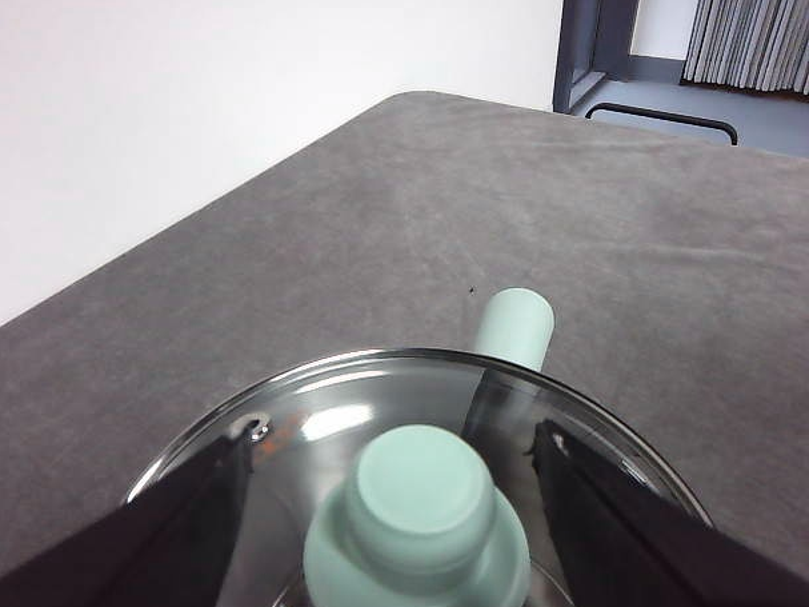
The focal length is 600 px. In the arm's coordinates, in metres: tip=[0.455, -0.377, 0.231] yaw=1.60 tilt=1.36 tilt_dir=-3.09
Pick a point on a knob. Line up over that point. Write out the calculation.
Knob: at (419, 520)
Spot straight below the gripper: (400, 459)
Offset right in the picture ≈ 0.004 m
Offset up in the picture ≈ -0.014 m
Picture right, in the arm's axes = (cos(yaw), sin(yaw)) = (cos(1.60), sin(1.60)) = (-0.029, 1.000)
Picture up, in the arm's axes = (-sin(yaw), cos(yaw)) = (-1.000, -0.029)
Move = offset right · picture right + offset up · picture up = 0.004 · (-0.029, 1.000) + (-0.014) · (-1.000, -0.029) = (0.014, 0.004) m
Goal = tip + move = (0.455, -0.377) + (0.014, 0.004) = (0.469, -0.373) m
Distance to move = √(0.014² + 0.004²) = 0.015 m
Lined up before moving (within 0.02 m)? 0.015 < 0.02, so yes
